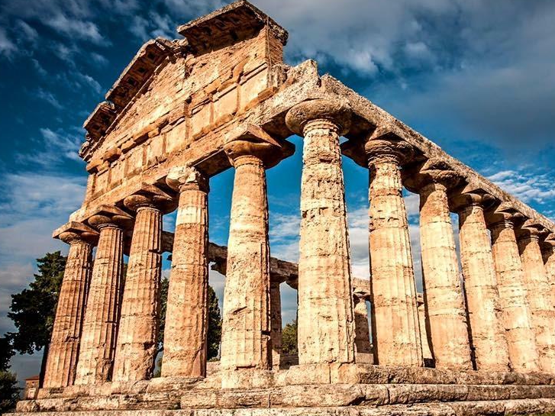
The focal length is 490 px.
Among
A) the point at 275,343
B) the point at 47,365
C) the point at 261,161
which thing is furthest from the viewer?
the point at 275,343

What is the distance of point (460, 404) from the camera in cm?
964

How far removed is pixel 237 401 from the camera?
390 inches

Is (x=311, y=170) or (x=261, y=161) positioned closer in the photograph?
(x=311, y=170)

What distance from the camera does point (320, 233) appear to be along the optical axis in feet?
36.0

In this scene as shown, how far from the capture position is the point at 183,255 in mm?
15222

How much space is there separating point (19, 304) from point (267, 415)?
95.6ft

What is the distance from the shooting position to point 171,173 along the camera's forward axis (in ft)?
54.5

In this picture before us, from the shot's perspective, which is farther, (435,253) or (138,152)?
(138,152)

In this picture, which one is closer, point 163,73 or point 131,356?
point 131,356

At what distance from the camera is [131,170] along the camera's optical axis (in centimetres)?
1977

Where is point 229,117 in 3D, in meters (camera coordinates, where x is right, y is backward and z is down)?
(-1.52, -15.58, -2.89)

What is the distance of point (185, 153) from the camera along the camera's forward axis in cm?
1689

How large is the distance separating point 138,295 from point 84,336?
334 cm

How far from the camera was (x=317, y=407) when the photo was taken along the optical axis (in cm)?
834

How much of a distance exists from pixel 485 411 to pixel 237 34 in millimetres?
13367

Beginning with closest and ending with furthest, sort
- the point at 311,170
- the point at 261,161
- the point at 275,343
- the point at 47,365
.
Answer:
the point at 311,170 < the point at 261,161 < the point at 47,365 < the point at 275,343

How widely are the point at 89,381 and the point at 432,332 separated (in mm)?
11641

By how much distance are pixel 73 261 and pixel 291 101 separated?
42.5 ft

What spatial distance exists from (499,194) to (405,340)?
9226mm

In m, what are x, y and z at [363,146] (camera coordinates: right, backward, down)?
(2.43, -13.73, -1.76)

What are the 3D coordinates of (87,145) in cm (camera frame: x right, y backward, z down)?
(-896, -2362, -296)

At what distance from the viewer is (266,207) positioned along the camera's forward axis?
13778 mm
